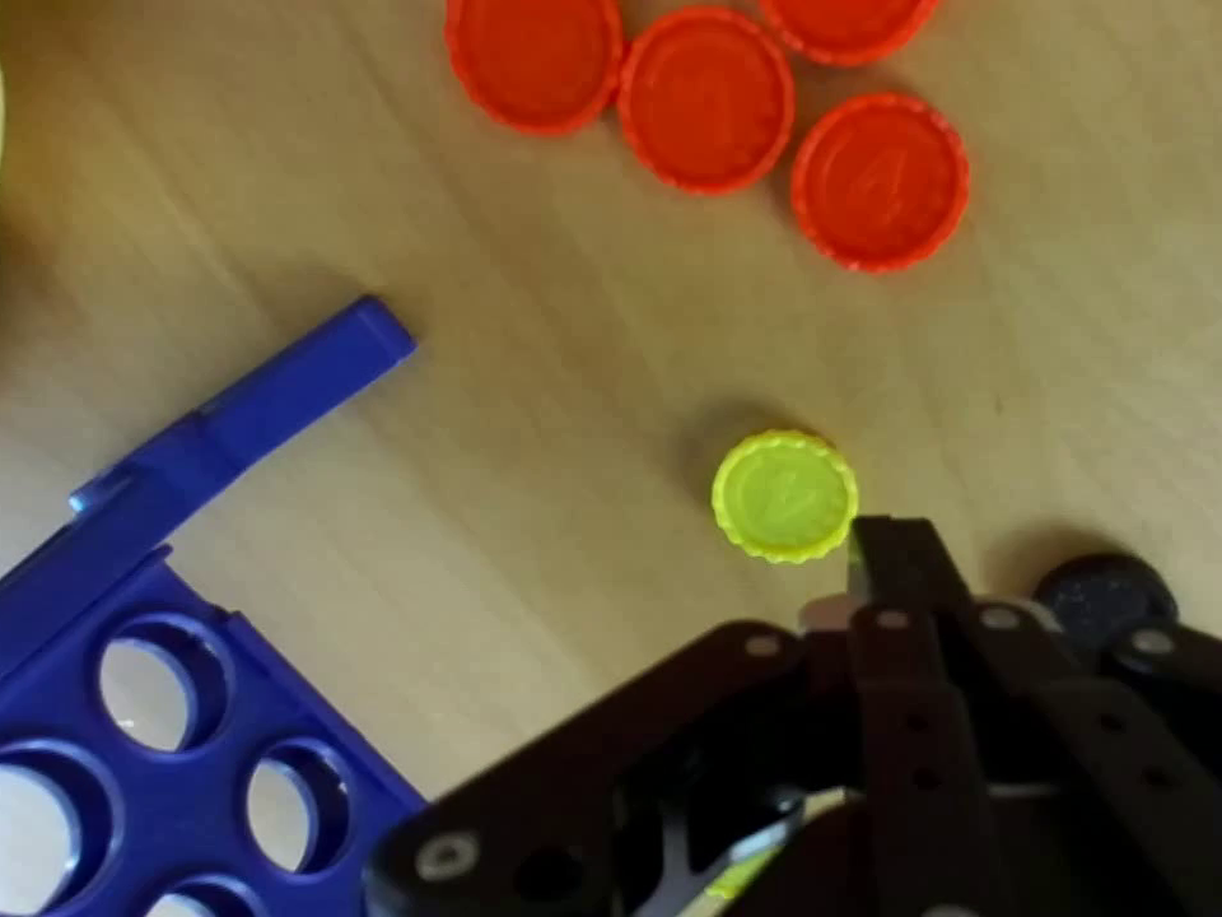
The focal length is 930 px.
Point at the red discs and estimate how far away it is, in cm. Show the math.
Position in the image: (709, 103)
Opposite edges: (616, 100), (794, 100)
Span in the image = 794 - 616 = 178 px
Actual span: about 3.2 cm
Depth = focal length * actual span / span in the image = 930 * 3.2 / 178 = 16.7 cm
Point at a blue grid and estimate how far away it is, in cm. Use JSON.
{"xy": [163, 797], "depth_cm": 16.0}
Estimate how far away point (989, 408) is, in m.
0.193
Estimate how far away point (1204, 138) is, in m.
0.164
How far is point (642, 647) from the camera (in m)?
0.236
